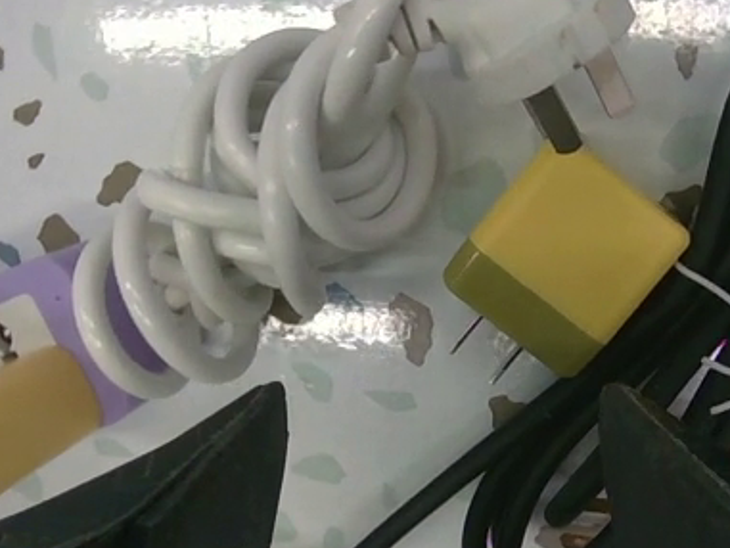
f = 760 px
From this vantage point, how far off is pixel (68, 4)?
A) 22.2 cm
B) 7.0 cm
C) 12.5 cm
A) 22.2 cm

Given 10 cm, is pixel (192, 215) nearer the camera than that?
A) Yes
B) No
B) No

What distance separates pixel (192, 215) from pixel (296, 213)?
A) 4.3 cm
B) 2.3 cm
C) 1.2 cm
B) 2.3 cm

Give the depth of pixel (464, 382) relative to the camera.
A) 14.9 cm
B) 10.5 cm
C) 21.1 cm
C) 21.1 cm

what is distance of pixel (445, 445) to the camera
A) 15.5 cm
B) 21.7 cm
B) 21.7 cm

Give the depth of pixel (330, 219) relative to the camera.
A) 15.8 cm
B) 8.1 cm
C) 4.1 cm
A) 15.8 cm

